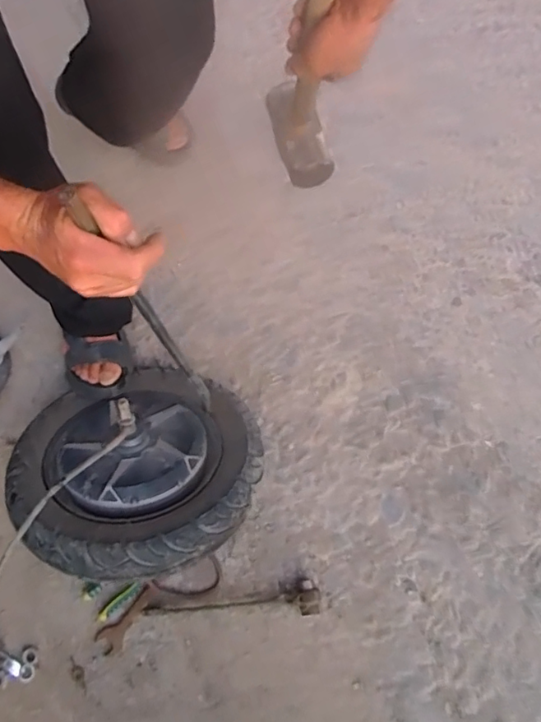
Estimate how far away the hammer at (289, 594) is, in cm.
89.8
